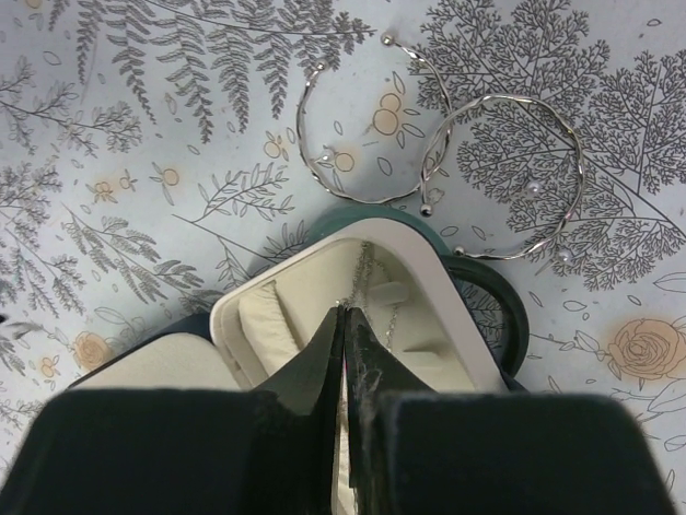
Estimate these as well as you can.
So how far away from us is the point at <67, 304> in this picture?
(a) 14.8 cm
(b) 24.7 cm
=> (b)
The point at <154, 372> is how far from the camera?
(a) 19.1 cm
(b) 30.0 cm
(c) 12.1 cm
=> (a)
Which one is farther, camera-wise: the point at <33, 183> or the point at <314, 237>?
(a) the point at <314, 237>
(b) the point at <33, 183>
=> (b)
Give the depth of the point at <514, 319> relative to the camera.
(a) 17.2 cm
(b) 8.9 cm
=> (a)
the depth at the point at <311, 178>?
(a) 19.0 cm
(b) 92.0 cm
(c) 41.9 cm
=> (a)
how far apart the point at <67, 304> and the point at <514, 319>
(a) 24.1 cm
(b) 49.3 cm
=> (a)
Along the viewing direction, how far away is the point at <178, 341>?
(a) 29.5 cm
(b) 46.1 cm
(c) 72.1 cm
(d) 18.9 cm
=> (d)
